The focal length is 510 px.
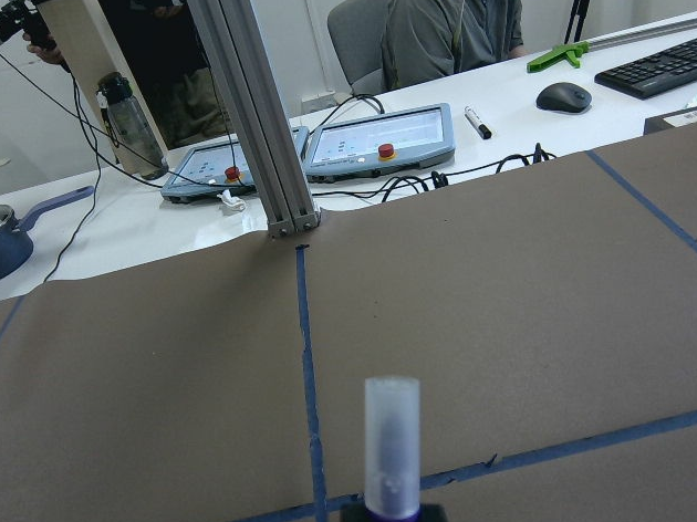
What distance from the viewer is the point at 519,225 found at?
59.4 centimetres

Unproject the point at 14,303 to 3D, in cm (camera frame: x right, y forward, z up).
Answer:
(-46.0, 70.4, -5.9)

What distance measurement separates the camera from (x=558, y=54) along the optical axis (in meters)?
1.18

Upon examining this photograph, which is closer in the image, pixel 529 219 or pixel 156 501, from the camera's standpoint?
pixel 156 501

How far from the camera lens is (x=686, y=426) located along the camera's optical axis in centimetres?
36.8

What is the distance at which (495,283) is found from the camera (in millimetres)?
527

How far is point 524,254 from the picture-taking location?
1.812 ft

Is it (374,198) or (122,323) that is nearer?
(122,323)

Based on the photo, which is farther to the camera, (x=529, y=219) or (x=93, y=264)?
(x=93, y=264)

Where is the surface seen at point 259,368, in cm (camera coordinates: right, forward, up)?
(-8.8, 50.7, -10.7)

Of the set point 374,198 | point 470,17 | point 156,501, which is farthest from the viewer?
point 470,17

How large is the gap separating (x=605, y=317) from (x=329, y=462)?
276mm

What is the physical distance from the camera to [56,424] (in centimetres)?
51.0

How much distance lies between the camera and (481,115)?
107.6 cm

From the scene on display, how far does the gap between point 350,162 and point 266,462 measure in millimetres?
660

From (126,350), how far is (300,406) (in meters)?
0.24

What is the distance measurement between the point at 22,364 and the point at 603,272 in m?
0.65

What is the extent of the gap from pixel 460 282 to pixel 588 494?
241 mm

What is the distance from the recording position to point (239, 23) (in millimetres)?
524

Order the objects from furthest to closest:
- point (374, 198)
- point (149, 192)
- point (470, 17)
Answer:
1. point (470, 17)
2. point (149, 192)
3. point (374, 198)

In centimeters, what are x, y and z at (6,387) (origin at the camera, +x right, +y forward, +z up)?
(-38.3, 57.1, -14.2)

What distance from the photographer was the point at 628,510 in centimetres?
33.3

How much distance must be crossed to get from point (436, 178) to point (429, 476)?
50.5 centimetres
